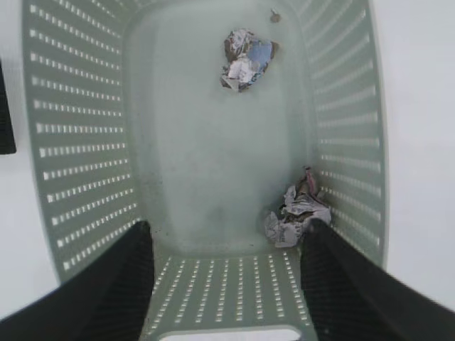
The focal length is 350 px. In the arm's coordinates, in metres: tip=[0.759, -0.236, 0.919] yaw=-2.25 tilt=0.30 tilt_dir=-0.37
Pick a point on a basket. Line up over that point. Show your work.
Basket: pixel (77, 142)
Spot straight below the gripper: (239, 169)
Gap right in the picture: about -0.087 m
Gap up in the picture: about 0.024 m
Picture right, in the arm's axes = (cos(yaw), sin(yaw)) = (cos(-2.25), sin(-2.25)) = (-0.628, -0.778)
Picture up, in the arm's axes = (-sin(yaw), cos(yaw)) = (0.778, -0.628)
Move = gap right * picture right + gap up * picture up = -0.087 * (-0.628, -0.778) + 0.024 * (0.778, -0.628) = (0.073, 0.053) m
New position = tip + move = (0.759, -0.236) + (0.073, 0.053) = (0.832, -0.183) m
Length of the move = sqrt(0.073^2 + 0.053^2) = 0.090 m
Lined up already (within 0.02 m)? 0.090 >= 0.02, so no
